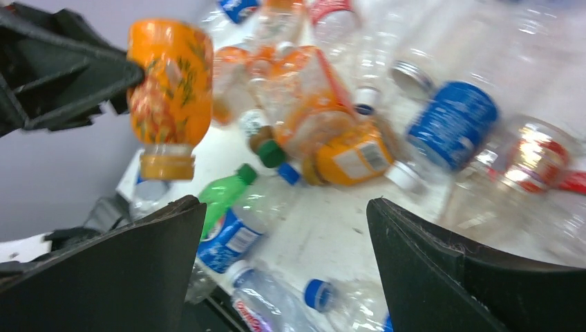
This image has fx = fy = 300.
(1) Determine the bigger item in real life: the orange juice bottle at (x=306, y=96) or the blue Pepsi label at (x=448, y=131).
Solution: the orange juice bottle
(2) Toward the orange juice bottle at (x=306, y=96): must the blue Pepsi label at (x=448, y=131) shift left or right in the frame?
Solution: left
